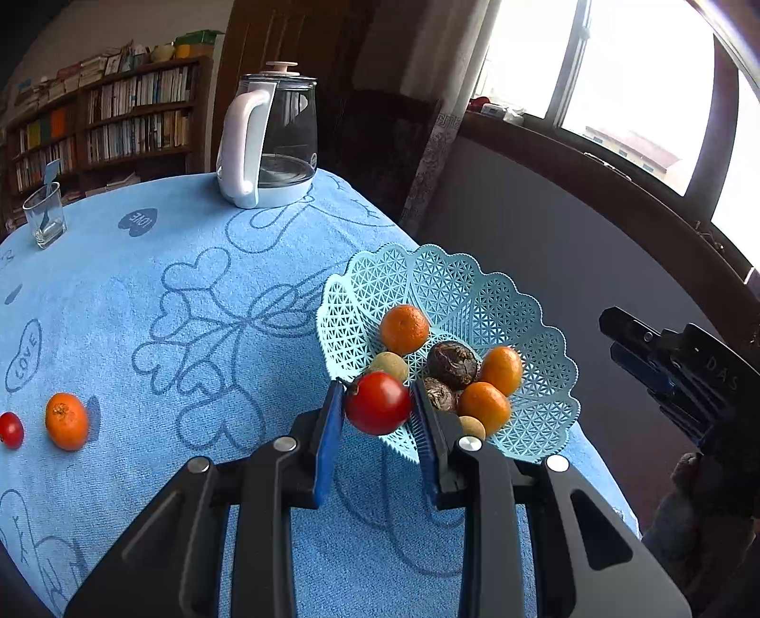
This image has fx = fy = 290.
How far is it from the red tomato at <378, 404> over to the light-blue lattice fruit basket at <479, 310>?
approx. 0.200 m
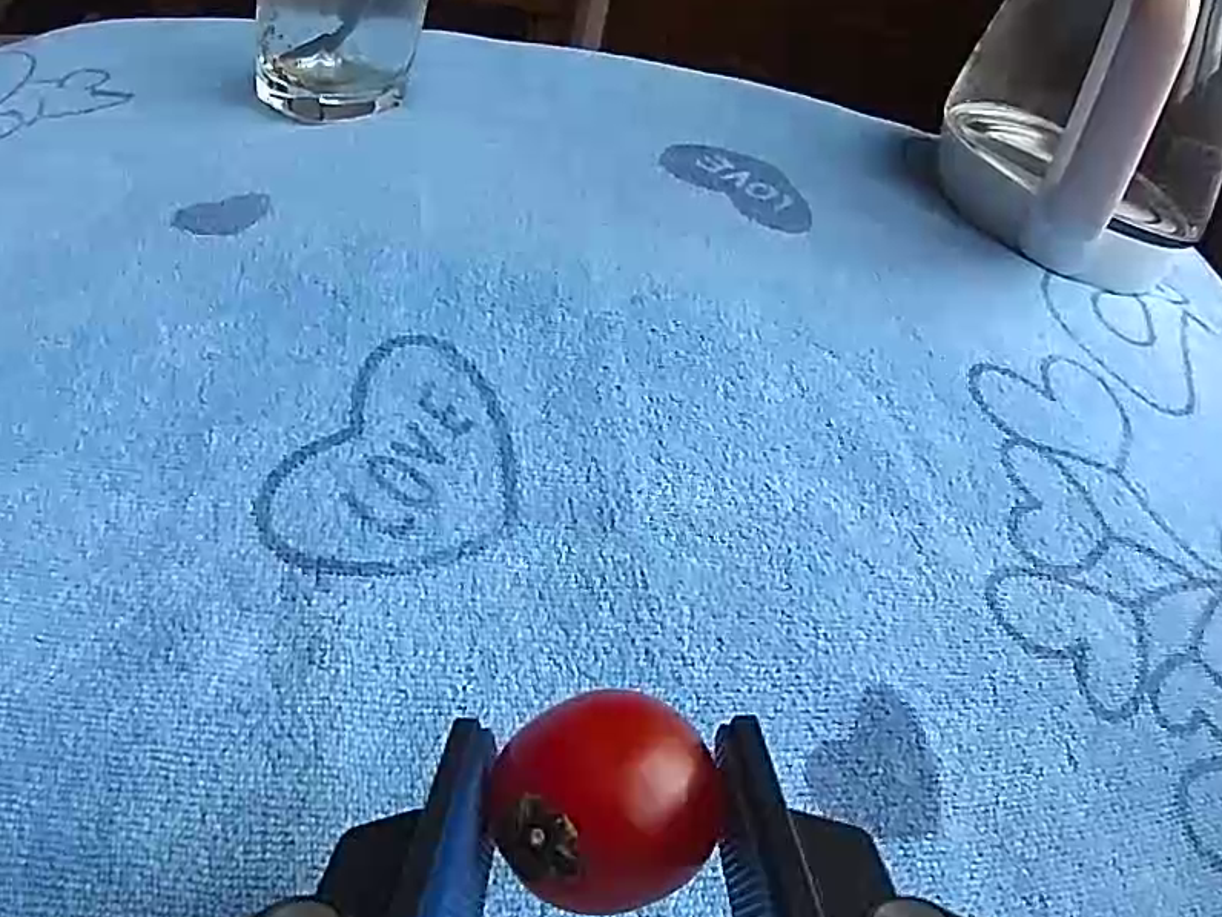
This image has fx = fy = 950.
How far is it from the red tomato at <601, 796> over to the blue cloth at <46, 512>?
approx. 0.142 m
